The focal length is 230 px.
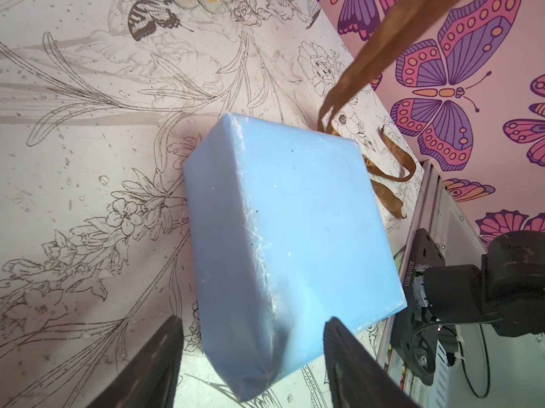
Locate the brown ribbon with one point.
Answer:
[364,64]

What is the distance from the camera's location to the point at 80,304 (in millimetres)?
124

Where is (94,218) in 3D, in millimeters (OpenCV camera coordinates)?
(-114, 9, 139)

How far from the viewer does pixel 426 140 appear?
51.6cm

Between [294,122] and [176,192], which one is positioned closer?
[176,192]

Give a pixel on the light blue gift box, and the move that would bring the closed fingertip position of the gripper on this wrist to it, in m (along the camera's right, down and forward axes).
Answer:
[293,229], offset (0.018, -0.036, 0.034)

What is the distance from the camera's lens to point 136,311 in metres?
0.139

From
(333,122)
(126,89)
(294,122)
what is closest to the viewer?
(126,89)

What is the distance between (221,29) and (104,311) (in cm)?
28.5

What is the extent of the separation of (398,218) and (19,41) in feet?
1.490

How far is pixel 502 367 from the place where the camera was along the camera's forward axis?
0.434 metres

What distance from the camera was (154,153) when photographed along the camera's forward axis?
6.83 inches

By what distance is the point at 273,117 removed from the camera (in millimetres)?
270

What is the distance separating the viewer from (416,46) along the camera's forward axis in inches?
17.44

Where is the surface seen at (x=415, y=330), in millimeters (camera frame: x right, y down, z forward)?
(166, 139, 285)

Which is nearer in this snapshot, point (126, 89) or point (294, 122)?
point (126, 89)

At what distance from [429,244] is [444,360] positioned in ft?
0.488

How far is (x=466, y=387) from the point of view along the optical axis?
34.4 centimetres

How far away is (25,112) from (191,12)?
190mm
